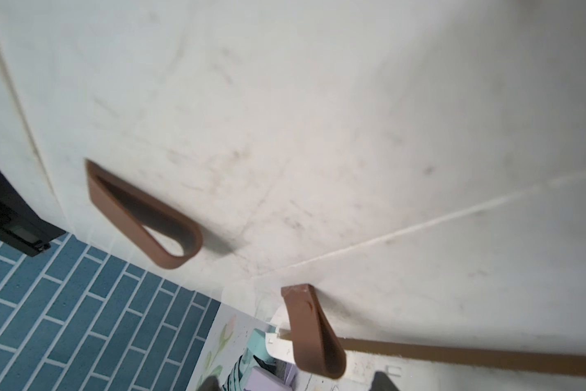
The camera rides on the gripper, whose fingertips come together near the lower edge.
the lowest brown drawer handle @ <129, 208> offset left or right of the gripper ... 45 mm to the left
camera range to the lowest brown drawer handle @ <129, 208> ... 77 mm
